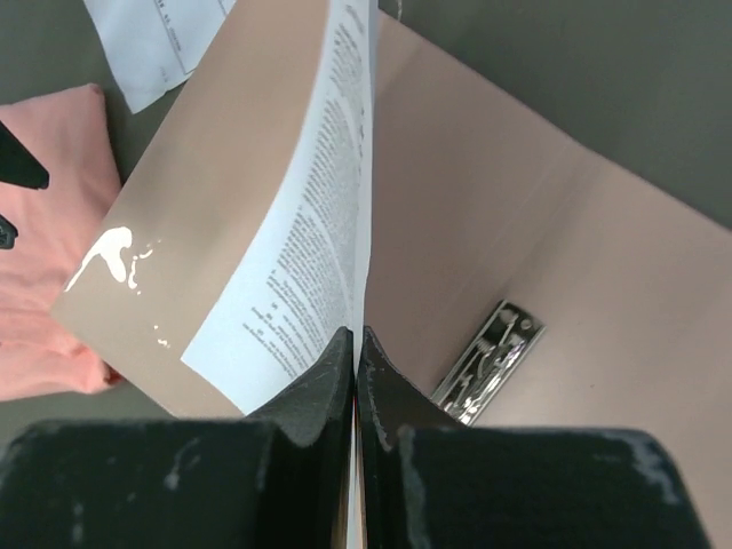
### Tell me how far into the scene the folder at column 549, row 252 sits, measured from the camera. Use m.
0.277

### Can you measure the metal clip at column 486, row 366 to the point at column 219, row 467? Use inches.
10.6

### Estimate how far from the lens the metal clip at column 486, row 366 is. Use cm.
28.3

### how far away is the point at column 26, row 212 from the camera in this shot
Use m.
0.349

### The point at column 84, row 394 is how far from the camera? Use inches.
14.1

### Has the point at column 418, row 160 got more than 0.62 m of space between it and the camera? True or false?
false

